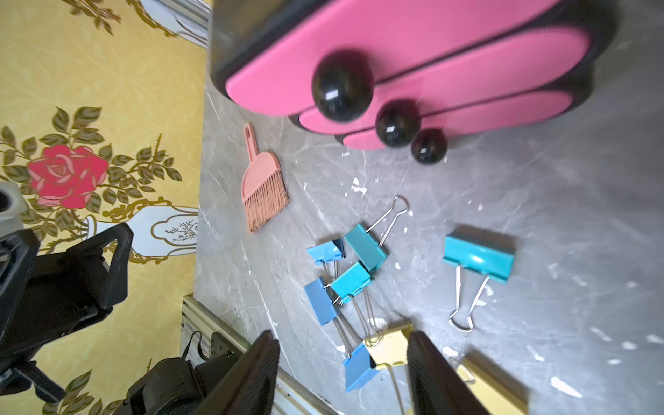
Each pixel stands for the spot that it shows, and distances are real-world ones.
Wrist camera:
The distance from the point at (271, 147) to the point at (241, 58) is 12 in.
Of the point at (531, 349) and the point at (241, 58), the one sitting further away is the point at (531, 349).
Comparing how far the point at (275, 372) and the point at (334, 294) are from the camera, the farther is the point at (334, 294).
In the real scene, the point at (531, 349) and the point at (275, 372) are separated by 8 in, point to point.
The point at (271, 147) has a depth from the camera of 17 in.
